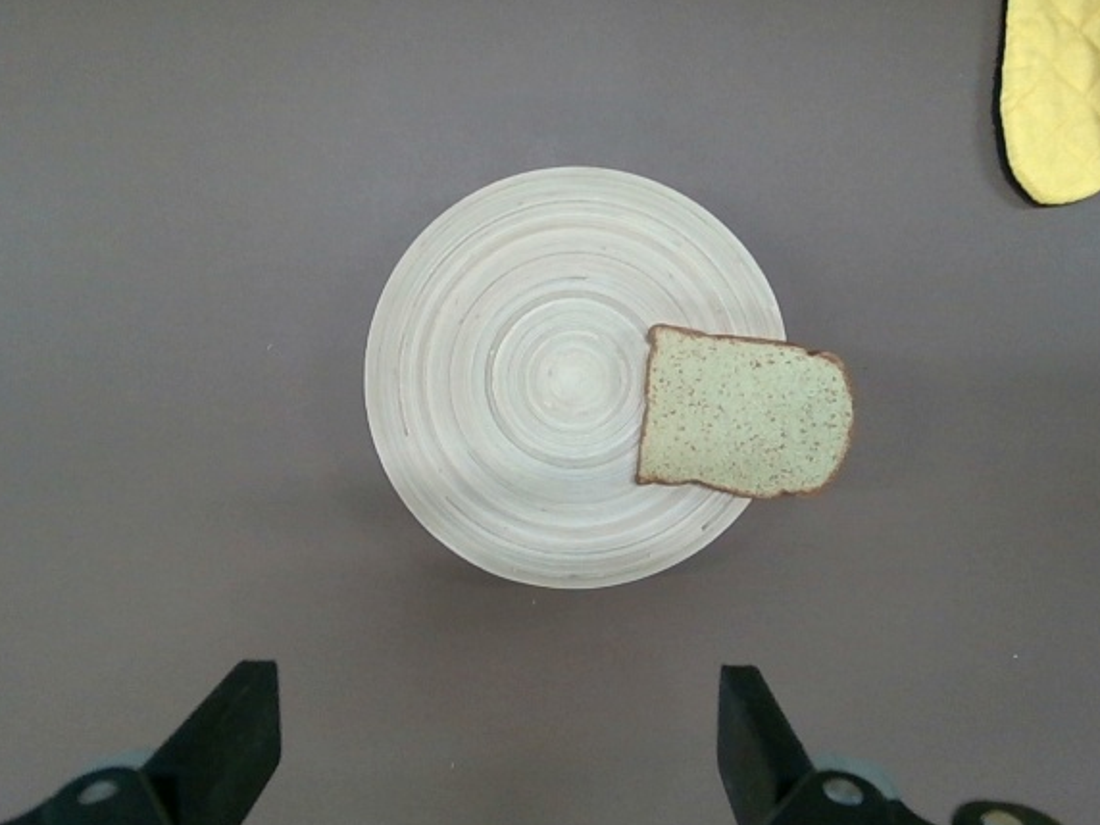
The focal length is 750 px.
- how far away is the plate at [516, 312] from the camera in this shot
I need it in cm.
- 54.4 cm.
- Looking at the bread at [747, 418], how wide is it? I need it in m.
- 0.138 m.
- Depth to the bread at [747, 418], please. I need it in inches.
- 20.2 in.
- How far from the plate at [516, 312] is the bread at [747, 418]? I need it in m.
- 0.180 m.
